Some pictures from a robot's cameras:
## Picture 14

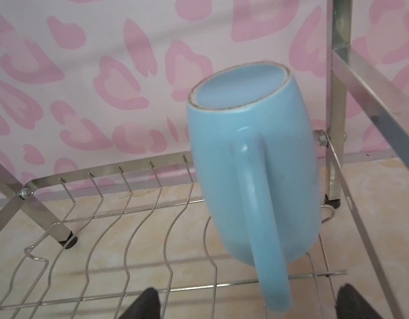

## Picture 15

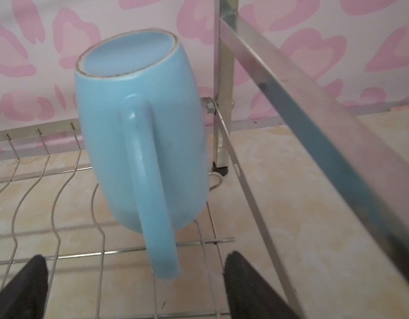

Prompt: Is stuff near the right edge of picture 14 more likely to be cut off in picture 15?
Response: No

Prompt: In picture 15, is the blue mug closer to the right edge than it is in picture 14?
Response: No

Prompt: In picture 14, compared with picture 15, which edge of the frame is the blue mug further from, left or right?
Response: Left

